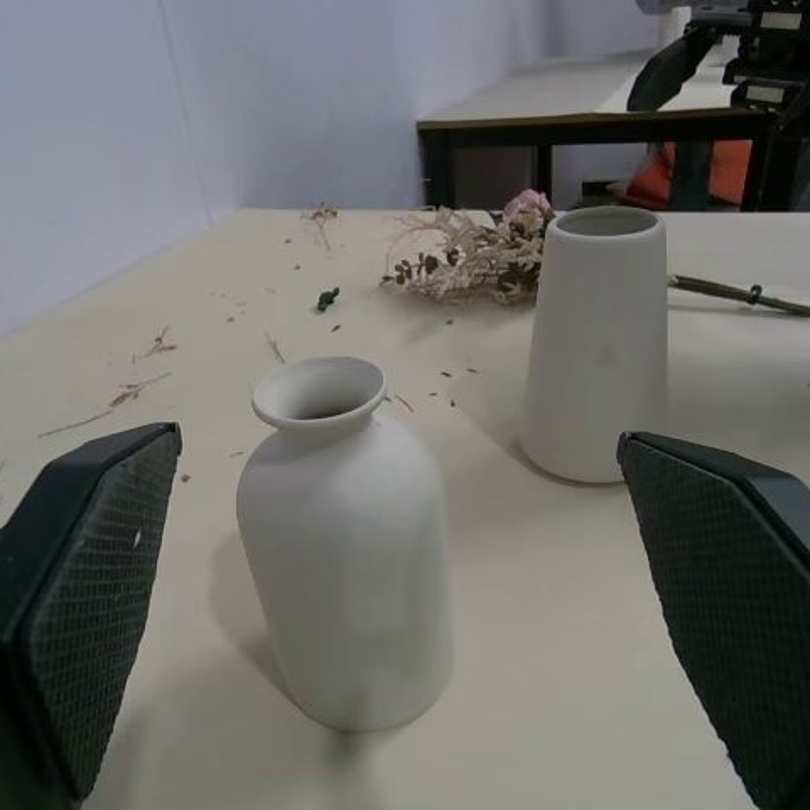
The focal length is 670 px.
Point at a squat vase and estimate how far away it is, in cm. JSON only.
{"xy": [346, 557], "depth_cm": 20.9}
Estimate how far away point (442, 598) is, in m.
0.24
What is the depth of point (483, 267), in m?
0.53
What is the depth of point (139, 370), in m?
0.56
